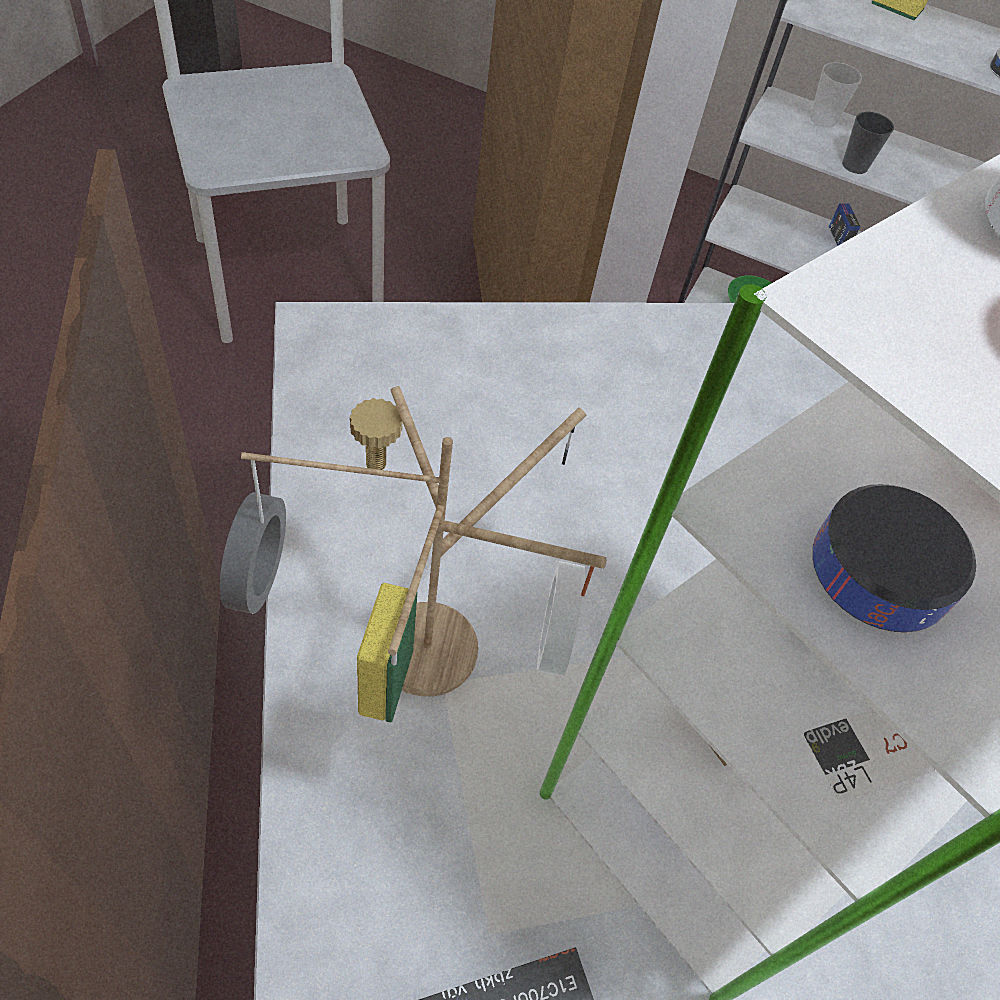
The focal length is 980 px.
Can you estimate how far the bolt located at (376, 429) is from the sponge located at (377, 658) in centimeters? -> 22.9
What is the distance between the camera and the bolt located at (376, 429) in centimeters? -> 88.8
Depth to the sponge located at (377, 658), please. I need it in centimeters. -> 75.5
Is the spot at (219, 310) or is the card located at (863, 755) the farther one from the camera? -> spot at (219, 310)
Checking: how far is the spot at (574, 683) from my camera right now in centimeters? -> 109.1
Of the spot at (267, 202) and the spot at (662, 865), which lies nearer to the camera? -> spot at (662, 865)
Check whether the distance from the camera to the spot at (956, 259) exceeds 100 centimetres. (Y/N) -> N
Kindly provide the distance between the card located at (863, 755) and the spot at (219, 310). I need it in centimeters. -> 197.0
